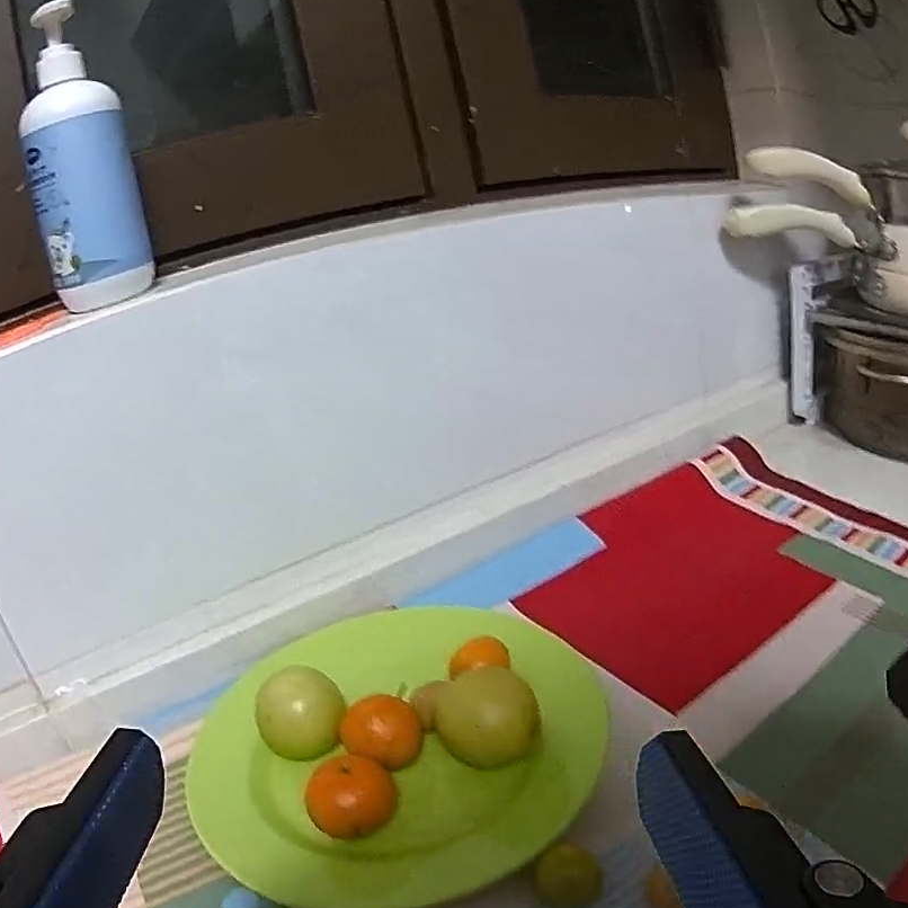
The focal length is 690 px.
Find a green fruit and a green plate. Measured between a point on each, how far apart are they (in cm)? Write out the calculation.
Green fruit: at (297, 700), depth ≈ 34.6 cm
Green plate: at (466, 827), depth ≈ 29.6 cm
Offset in the image plane ≈ 9.6 cm
Depth offset = 34.6 - 29.6 = 5.0 cm
Total distance = sqrt(offset in the image plane^2 + depth offset^2) = sqrt(9.6^2 + 5.0^2) = 10.8 cm
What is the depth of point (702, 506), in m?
0.51
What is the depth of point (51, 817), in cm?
8.4
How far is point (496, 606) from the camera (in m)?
0.45
